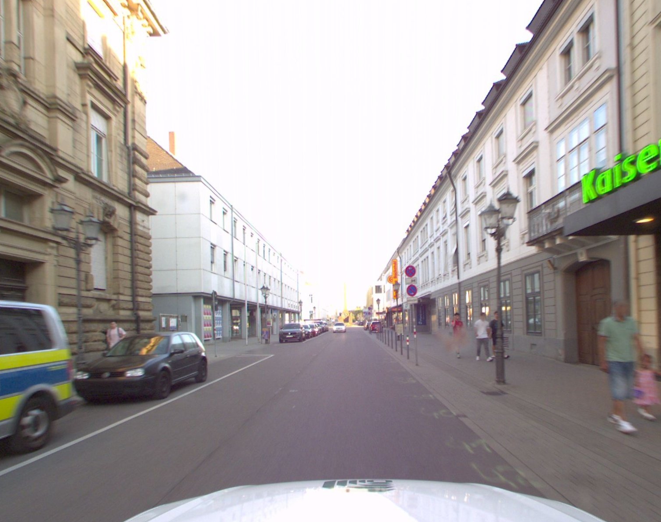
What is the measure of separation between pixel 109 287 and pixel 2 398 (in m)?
15.8

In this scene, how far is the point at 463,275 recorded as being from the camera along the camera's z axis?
26478 millimetres

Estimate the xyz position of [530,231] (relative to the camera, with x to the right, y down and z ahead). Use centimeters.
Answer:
(695, -96, 1462)

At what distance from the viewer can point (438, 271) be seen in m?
34.4

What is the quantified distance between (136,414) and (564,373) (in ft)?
33.7

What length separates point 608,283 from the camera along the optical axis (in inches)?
475

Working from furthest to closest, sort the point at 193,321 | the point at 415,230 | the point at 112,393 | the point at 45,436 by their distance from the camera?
the point at 415,230 > the point at 193,321 > the point at 112,393 > the point at 45,436

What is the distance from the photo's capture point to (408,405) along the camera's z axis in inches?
290

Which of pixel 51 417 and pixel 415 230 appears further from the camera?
pixel 415 230

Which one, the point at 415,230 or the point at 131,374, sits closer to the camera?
the point at 131,374

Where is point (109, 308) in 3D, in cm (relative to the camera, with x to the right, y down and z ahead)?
(-970, 215, 1932)

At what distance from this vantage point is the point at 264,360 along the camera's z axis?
707 inches

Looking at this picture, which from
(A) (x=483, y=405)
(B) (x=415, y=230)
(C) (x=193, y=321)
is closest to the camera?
(A) (x=483, y=405)

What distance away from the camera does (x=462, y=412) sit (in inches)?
267

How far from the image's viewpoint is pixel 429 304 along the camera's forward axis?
157ft

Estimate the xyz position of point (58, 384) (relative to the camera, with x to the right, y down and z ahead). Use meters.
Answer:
(-3.77, 1.72, 5.98)

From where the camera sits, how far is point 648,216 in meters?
8.07

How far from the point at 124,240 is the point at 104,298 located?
3112mm

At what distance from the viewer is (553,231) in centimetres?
1277

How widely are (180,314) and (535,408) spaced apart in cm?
2656

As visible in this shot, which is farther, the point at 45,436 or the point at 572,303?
the point at 572,303

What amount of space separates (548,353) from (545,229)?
180 inches

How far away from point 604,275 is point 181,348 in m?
12.1
